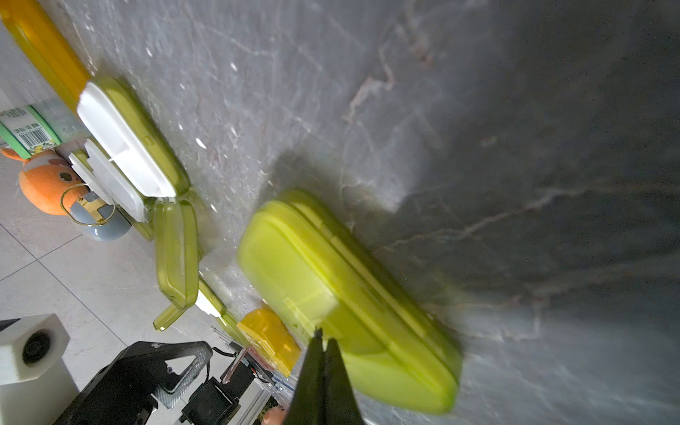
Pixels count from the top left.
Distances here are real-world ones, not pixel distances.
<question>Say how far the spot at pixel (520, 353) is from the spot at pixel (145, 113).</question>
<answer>0.203 m.</answer>
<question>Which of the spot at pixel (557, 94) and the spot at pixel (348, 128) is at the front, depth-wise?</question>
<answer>The spot at pixel (557, 94).</answer>
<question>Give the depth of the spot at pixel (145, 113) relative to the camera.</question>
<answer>0.138 m.</answer>
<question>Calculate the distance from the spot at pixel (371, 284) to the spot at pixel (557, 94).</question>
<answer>0.064 m.</answer>
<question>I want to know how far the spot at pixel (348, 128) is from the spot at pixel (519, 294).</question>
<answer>0.063 m.</answer>
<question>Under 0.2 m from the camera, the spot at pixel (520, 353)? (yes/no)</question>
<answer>Yes.</answer>
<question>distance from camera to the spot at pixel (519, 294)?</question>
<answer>0.065 m.</answer>
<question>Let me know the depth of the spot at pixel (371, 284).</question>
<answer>0.082 m.</answer>
